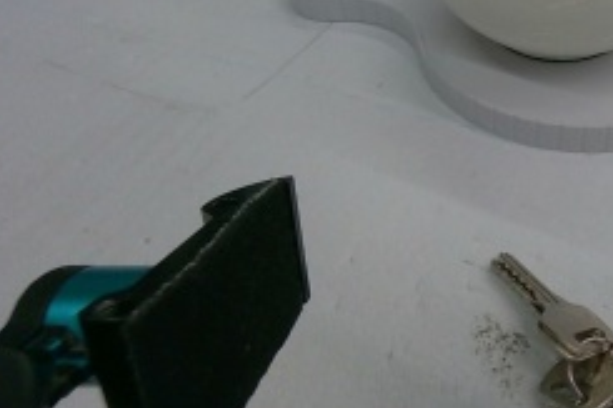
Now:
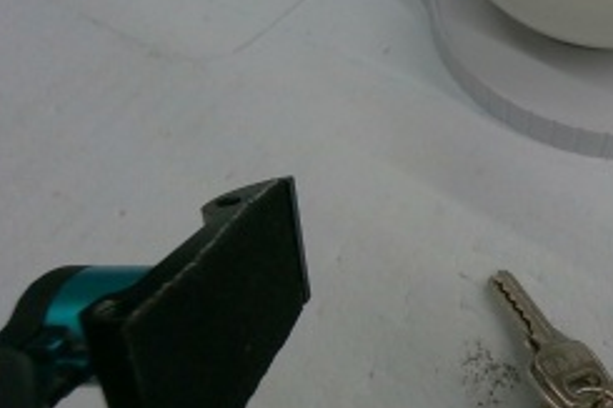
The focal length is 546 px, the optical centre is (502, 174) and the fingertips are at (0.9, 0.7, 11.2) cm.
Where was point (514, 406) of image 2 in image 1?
[526, 368]
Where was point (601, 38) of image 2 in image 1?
[570, 46]
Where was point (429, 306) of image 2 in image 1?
[438, 291]
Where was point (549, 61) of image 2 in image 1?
[527, 76]
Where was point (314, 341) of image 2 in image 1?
[333, 331]
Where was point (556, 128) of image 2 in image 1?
[539, 129]
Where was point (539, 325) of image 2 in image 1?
[541, 294]
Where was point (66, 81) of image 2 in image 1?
[90, 136]
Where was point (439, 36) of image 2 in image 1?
[426, 66]
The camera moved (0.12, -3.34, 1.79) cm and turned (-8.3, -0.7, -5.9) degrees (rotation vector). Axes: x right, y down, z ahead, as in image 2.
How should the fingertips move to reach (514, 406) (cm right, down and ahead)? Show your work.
Same point in image 1: (526, 368)
Lens distortion: small
With the camera's turn undone = (526, 368) rotated by (8.3, 0.7, 5.9) degrees = (516, 285)
Disparity in y = 285 - 406 = -121 px
Pixels from centre = 285 - 174 = 111 px
Depth = (focal length * move down - pixels from centre * move ahead) / disparity = (546 * (-3.34) - 111 * 1.79) / (-121) = (-1823.64 - 198.69) / (-121) = -2022.33 / (-121) = 16.7 cm
Right of the camera = (x - centre x) * depth / focal length = (514 - 502) * 16.7 / 546 = 0.4 cm
Down from the camera = (y - centre y) * depth / focal length = (406 - 174) * 16.7 / 546 = 7.1 cm
Offset = (right, down, depth) - fingertips = (0.4, 7.1, 16.7) - (0.9, 0.7, 11.2) = (-0.5, 6.4, 5.5) cm
Would the fingertips close on that exact spot? no
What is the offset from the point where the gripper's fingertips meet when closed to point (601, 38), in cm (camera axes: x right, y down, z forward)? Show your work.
Same point in image 1: (570, 46)
Lens distortion: small
With the camera's turn undone = (570, 46) rotated by (8.3, 0.7, 5.9) degrees = (598, -33)
Disparity in y = -33 - 38 = -71 px
Pixels from centre = -33 - 174 = -207 px
Depth = (focal length * move down - pixels from centre * move ahead) / disparity = (546 * (-3.34) - (-207) * 1.79) / (-71) = (-1823.64 - (-370.53)) / (-71) = -1453.11 / (-71) = 20.5 cm
Right of the camera = (x - centre x) * depth / focal length = (601 - 502) * 20.5 / 546 = 3.7 cm
Down from the camera = (y - centre y) * depth / focal length = (38 - 174) * 20.5 / 546 = -5.1 cm
Offset = (right, down, depth) - fingertips = (3.7, -5.1, 20.5) - (0.9, 0.7, 11.2) = (2.8, -5.8, 9.3) cm
Would the fingertips close on that exact spot? no
